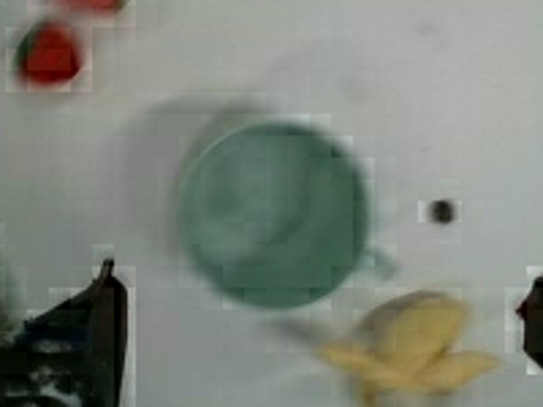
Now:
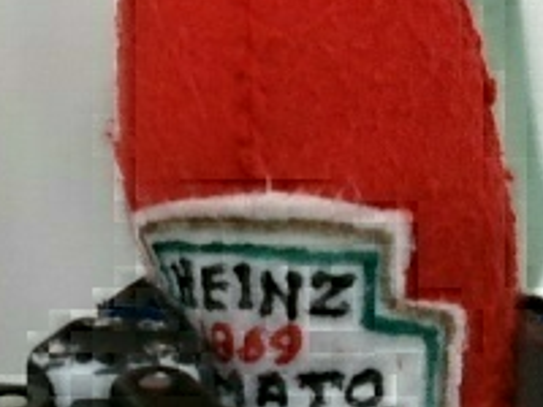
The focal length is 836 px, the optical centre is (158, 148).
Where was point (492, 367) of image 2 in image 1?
moved
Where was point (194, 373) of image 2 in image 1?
on the gripper
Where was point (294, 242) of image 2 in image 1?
out of view
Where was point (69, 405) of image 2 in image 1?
on the gripper
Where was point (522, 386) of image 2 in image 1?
on the gripper
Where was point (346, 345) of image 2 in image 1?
out of view
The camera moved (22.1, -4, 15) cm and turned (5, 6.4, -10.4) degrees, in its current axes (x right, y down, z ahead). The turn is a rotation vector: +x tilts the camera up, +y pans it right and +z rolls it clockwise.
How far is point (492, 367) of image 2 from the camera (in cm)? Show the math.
Match in image 1: it moved, so can't triangulate
Estimated depth ≈ 13.6 cm
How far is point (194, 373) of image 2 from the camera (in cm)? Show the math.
Match in image 1: it moves with the camera, so can't triangulate
Estimated depth ≈ 11.5 cm
